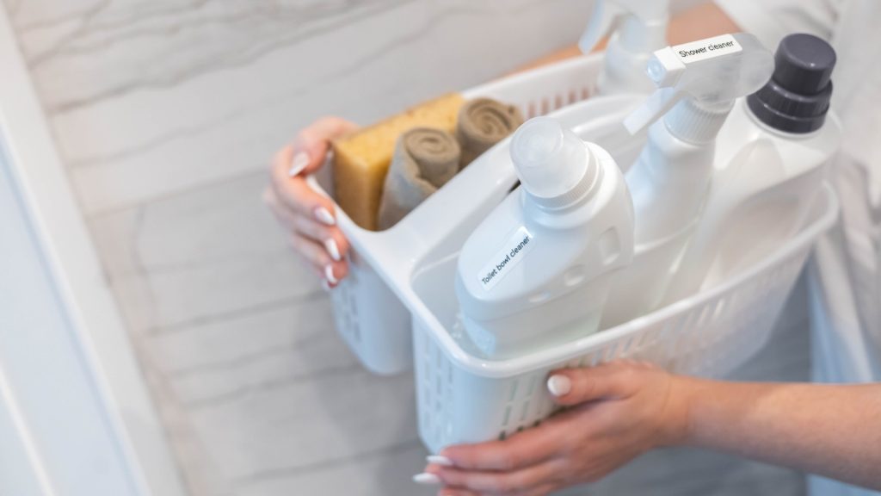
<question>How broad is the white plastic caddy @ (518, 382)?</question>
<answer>Probably around 25.1cm.</answer>
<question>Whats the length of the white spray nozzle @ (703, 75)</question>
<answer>My estimate is 10.4cm.</answer>
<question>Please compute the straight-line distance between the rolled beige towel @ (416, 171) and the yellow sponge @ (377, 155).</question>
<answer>~4.6cm</answer>
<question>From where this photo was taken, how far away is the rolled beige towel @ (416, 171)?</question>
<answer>The rolled beige towel @ (416, 171) sits about 97.5cm away.</answer>
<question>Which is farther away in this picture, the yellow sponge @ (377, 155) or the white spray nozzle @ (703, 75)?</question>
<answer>The farther one is the yellow sponge.</answer>
